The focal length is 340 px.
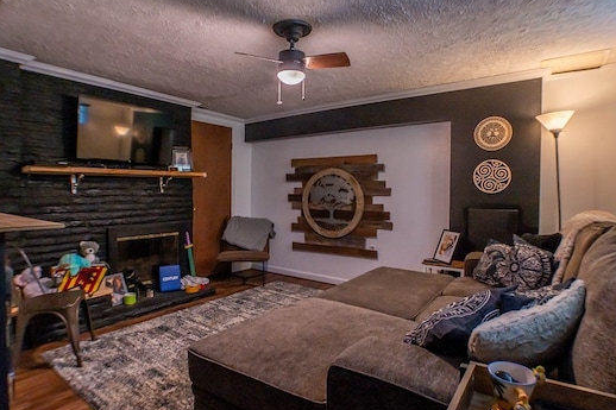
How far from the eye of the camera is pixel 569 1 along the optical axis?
6.75 ft

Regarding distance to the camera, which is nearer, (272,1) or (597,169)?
(272,1)

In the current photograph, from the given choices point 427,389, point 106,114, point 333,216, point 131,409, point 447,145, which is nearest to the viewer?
point 427,389

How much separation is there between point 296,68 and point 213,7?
2.10ft

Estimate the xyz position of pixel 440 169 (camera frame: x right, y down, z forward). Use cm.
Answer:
(149, -40, 396)

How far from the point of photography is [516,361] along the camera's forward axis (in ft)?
3.76

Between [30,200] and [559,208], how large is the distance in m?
4.70

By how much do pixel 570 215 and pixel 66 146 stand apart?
4.74 metres

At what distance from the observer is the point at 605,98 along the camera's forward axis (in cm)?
306

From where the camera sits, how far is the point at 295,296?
4.11 m

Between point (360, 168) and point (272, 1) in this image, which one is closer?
point (272, 1)

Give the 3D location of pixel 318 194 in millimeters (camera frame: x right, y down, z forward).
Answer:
(129, -150, 4806)

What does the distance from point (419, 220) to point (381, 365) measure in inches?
122

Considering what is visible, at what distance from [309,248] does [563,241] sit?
3.06 m

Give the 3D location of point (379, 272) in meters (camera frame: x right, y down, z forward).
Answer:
(0.63, 0.60, 3.08)

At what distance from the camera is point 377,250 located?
440 cm

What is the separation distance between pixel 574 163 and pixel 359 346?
3006 mm

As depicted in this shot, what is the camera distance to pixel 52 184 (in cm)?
313

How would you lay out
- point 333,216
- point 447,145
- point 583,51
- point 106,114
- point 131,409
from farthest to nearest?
1. point 333,216
2. point 447,145
3. point 106,114
4. point 583,51
5. point 131,409

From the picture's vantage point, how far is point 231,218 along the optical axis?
5.16m

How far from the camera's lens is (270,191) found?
5344 millimetres

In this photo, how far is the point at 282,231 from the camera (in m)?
5.23

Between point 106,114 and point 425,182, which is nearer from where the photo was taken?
point 106,114
